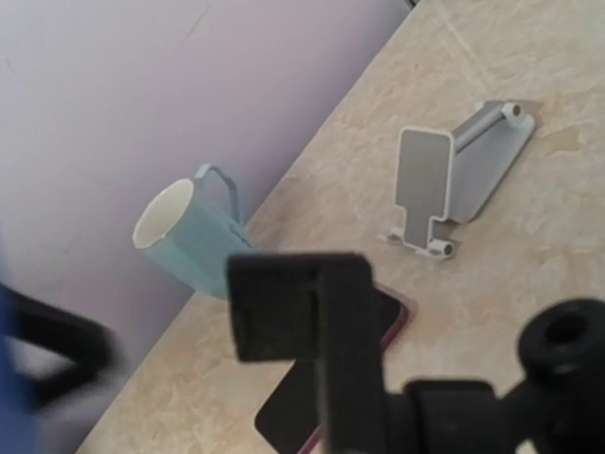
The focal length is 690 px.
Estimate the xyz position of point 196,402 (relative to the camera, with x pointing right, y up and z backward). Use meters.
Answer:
(-0.099, -0.162, -0.621)

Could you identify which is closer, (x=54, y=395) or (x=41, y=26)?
(x=54, y=395)

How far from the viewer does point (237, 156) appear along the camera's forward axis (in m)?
0.800

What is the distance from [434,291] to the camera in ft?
1.670

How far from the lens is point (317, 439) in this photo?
0.491 m

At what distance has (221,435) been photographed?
1.860ft

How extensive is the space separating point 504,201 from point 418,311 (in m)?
0.108

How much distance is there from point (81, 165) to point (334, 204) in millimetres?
271

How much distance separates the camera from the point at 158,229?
66.3 centimetres

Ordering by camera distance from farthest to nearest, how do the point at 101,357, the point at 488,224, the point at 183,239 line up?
the point at 183,239 → the point at 488,224 → the point at 101,357

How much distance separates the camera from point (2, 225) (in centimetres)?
67.5

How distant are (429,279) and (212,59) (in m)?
0.385

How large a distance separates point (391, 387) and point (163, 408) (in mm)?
269

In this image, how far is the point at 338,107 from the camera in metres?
0.791

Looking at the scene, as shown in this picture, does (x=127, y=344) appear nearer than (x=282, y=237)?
No

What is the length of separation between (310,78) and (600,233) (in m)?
0.473

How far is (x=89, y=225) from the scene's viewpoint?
724mm

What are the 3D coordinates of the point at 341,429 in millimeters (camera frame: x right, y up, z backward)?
(5, -27, -88)

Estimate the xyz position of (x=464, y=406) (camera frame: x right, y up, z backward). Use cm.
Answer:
(2.3, -2.6, -9.6)

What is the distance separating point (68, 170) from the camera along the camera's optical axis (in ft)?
2.297

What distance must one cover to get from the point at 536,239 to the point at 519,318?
2.55 inches

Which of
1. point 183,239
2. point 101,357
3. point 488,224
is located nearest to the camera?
point 101,357

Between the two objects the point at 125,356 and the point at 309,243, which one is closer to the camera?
the point at 309,243
